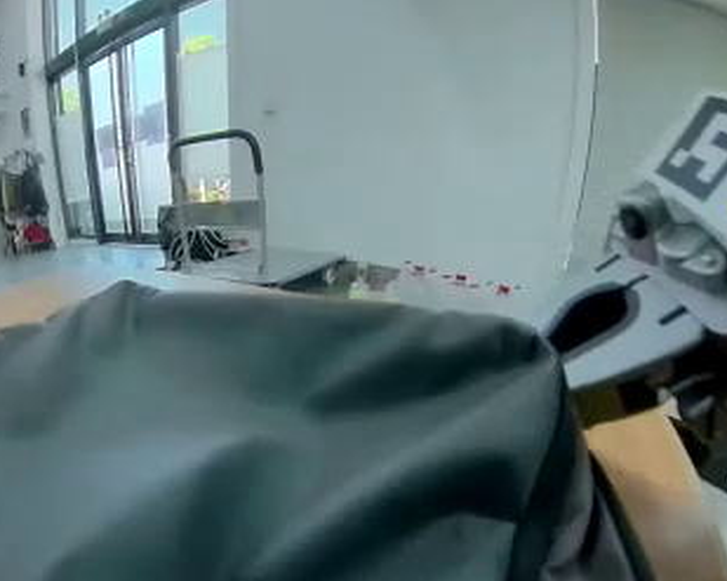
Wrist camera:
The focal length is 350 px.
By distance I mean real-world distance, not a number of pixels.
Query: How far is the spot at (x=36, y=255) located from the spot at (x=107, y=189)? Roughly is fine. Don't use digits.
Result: one hundred forty centimetres
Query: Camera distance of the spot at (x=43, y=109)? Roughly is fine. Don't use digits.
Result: three hundred sixty-three centimetres
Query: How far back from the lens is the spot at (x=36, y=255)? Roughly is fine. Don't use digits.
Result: three hundred sixty-three centimetres
